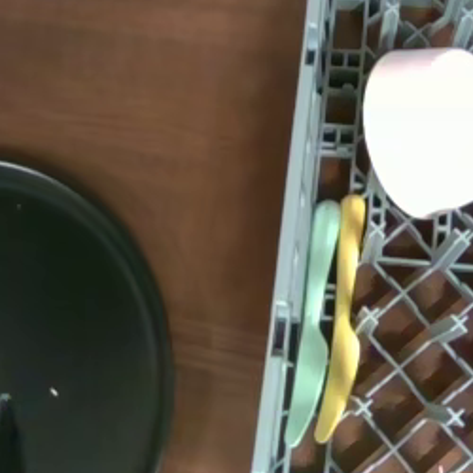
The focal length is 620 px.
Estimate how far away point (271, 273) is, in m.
0.474
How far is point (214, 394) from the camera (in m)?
0.449
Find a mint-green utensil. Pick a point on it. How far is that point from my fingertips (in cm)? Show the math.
Where the fingertips would meet: pixel (303, 430), depth ≈ 9.5 cm
Mint-green utensil: pixel (324, 224), depth ≈ 45.2 cm
Forward = object depth - fingertip depth = 45.2 - 9.5 = 35.7 cm
Right of the fingertips ≈ 1.4 cm
Down from the fingertips ≈ -2.1 cm
Total distance = sqrt(forward^2 + right^2 + down^2) = sqrt(35.7^2 + 1.4^2 + (-2.1)^2) = 35.8 cm
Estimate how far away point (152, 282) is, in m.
0.467
